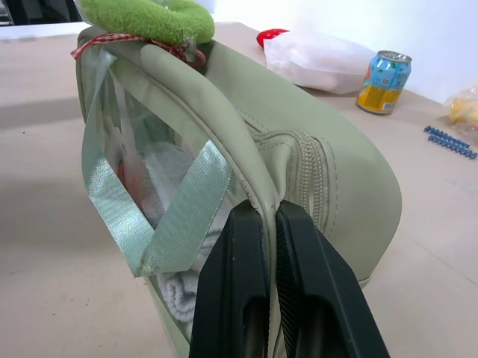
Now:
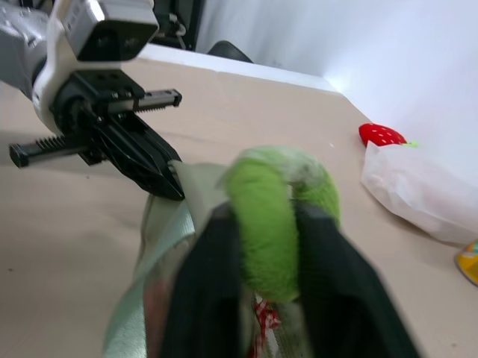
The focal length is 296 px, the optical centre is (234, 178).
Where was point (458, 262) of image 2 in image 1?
[358, 103]
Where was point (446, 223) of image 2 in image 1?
[338, 75]
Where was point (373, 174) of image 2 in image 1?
[274, 61]
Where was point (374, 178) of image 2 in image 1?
[275, 64]
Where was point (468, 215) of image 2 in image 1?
[352, 61]
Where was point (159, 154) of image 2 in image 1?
moved
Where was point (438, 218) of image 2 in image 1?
[332, 72]
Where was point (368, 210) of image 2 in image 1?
hidden
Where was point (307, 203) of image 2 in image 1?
on the gripper
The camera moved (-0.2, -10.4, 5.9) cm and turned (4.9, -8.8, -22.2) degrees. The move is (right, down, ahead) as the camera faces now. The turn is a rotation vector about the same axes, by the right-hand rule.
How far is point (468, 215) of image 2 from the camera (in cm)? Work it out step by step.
In image 1: (352, 61)
Lens distortion: small
With the camera's turn undone = (352, 61) rotated by (-4.9, 8.8, 22.2) degrees = (438, 145)
Shift in y = 145 - 215 = -70 px
Pixels from centre = 145 - 178 = -33 px
Depth = (focal length * move down - pixels from centre * move ahead) / shift = (296 * (-10.4) - (-33) * 5.9) / (-70) = (-3078.4 - (-194.7)) / (-70) = -2883.7 / (-70) = 41.2 cm
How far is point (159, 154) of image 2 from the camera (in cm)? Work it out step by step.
In image 1: it moved, so can't triangulate
Depth ≈ 19.1 cm
